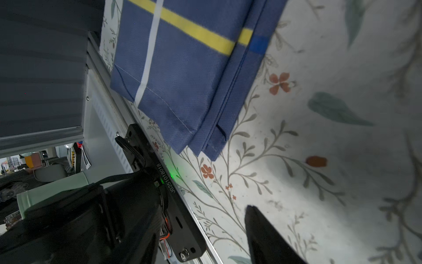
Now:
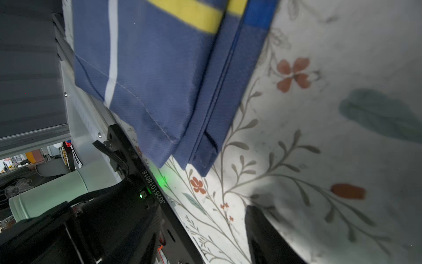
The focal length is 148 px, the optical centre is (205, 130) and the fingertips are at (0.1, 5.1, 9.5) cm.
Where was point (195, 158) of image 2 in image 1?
[207, 146]
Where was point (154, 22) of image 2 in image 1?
[186, 45]
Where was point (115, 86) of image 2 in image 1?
[145, 90]
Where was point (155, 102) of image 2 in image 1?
[178, 102]
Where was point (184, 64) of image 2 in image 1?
[206, 74]
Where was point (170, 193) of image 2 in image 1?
[181, 182]
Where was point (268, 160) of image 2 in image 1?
[263, 144]
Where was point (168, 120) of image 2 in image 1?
[188, 116]
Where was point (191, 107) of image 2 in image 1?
[208, 104]
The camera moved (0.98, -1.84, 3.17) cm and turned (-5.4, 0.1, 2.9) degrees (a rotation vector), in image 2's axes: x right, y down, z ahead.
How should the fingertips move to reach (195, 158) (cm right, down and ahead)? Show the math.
In image 1: (207, 146)
Lens distortion: small
With the camera's turn undone = (207, 146) rotated by (5.4, -0.1, -2.9) degrees = (207, 132)
Disparity in y = 132 - 158 = -26 px
Pixels from centre = 132 - 130 = 2 px
Depth = (focal length * move down - pixels from centre * move ahead) / disparity = (148 * (-1.84) - 2 * 3.17) / (-26) = (-272.32 - 6.34) / (-26) = -278.66 / (-26) = 10.7 cm
Right of the camera = (x - centre x) * depth / focal length = (195 - 205) * 10.7 / 148 = -0.7 cm
Down from the camera = (y - centre y) * depth / focal length = (158 - 130) * 10.7 / 148 = 2.0 cm
Offset = (right, down, depth) - fingertips = (-0.7, 2.0, 10.7) - (0.1, 5.1, 9.5) = (-0.8, -3.1, 1.2) cm
Between the fingers? no
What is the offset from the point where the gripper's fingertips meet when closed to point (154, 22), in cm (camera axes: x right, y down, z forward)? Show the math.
In image 1: (186, 45)
Lens distortion: small
With the camera's turn undone = (186, 45) rotated by (5.4, -0.1, -2.9) degrees = (180, 26)
Disparity in x = 180 - 154 = 26 px
Pixels from centre = 180 - 205 = -25 px
Depth = (focal length * move right - pixels from centre * move ahead) / disparity = (148 * 0.98 - (-25) * 3.17) / 26 = (145.04 - (-79.25)) / 26 = 224.29 / 26 = 8.6 cm
Right of the camera ~ -3.0 cm
Down from the camera ~ -5.9 cm
Offset = (right, down, depth) - fingertips = (-3.0, -5.9, 8.6) - (0.1, 5.1, 9.5) = (-3.1, -11.0, -0.9) cm
Between the fingers? no
